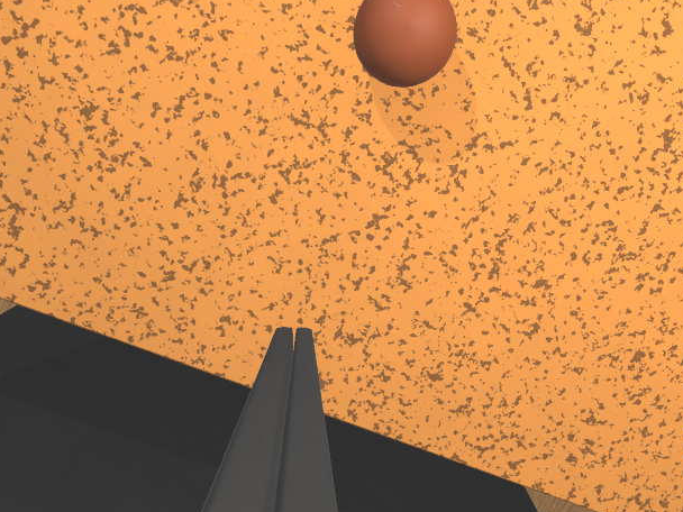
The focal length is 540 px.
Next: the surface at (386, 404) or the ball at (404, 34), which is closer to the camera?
the ball at (404, 34)
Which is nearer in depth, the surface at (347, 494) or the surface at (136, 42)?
the surface at (136, 42)
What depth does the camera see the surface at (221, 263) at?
0.357 m
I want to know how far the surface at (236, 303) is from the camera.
0.364 m
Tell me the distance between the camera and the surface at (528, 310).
0.370 m
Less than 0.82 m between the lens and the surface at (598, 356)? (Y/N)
Y
